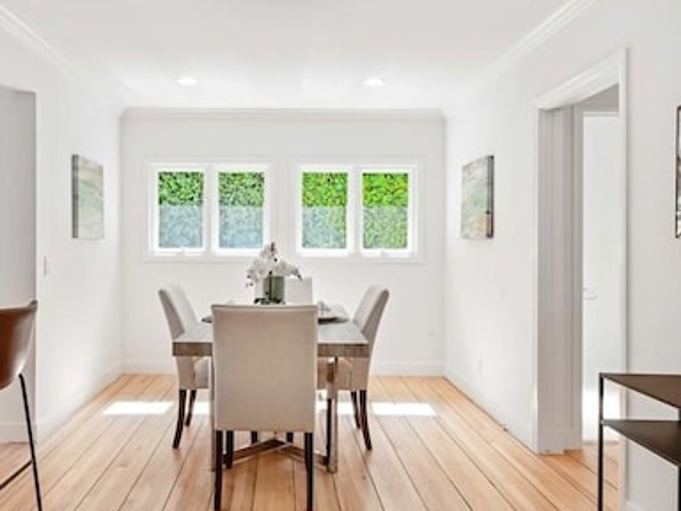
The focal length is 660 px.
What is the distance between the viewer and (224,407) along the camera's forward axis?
3.11 metres

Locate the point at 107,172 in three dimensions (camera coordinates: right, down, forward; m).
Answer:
(-2.06, -0.73, 5.70)

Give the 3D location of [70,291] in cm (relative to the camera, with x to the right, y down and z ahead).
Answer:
(-197, 26, 464)

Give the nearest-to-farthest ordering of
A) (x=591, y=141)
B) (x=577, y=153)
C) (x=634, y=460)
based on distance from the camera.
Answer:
(x=634, y=460) → (x=577, y=153) → (x=591, y=141)

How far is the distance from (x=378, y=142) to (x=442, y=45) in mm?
2193

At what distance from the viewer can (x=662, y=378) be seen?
2522 mm

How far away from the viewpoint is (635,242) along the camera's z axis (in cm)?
301

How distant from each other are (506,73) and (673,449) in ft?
10.4

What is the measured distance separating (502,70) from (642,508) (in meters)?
3.05

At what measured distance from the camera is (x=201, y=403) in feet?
17.2

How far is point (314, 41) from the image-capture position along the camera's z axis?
4185 millimetres

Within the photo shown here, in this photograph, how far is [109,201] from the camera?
576 centimetres

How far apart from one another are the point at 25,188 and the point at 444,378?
4102mm

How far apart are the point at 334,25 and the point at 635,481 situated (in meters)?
2.82

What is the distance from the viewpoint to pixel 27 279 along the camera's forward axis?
3975 millimetres

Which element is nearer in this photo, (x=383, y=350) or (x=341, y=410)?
(x=341, y=410)

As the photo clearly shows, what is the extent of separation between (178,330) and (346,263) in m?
2.75

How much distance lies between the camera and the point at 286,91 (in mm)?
5511

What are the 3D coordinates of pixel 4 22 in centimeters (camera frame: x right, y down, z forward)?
(-185, -128, 353)

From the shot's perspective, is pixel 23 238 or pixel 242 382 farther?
pixel 23 238

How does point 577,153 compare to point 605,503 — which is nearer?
point 605,503

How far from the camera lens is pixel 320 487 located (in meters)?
3.38

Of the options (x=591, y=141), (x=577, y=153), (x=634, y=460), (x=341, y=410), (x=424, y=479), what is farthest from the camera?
(x=591, y=141)
